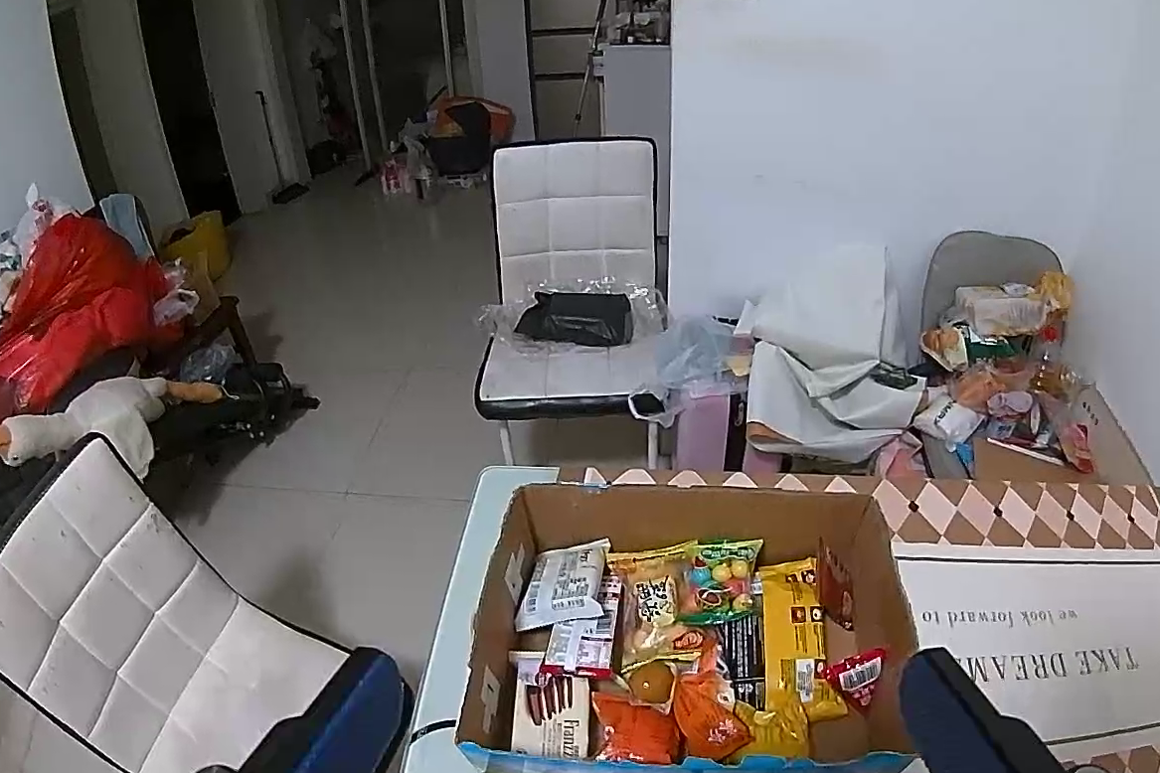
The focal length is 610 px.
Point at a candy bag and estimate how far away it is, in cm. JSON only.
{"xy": [723, 567], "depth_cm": 53.6}
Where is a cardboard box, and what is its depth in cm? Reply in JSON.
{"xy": [645, 518], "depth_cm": 56.0}
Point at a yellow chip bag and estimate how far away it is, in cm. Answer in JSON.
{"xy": [794, 616], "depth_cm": 51.7}
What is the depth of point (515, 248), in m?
1.409
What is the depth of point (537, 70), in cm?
306.2
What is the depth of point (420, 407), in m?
1.846
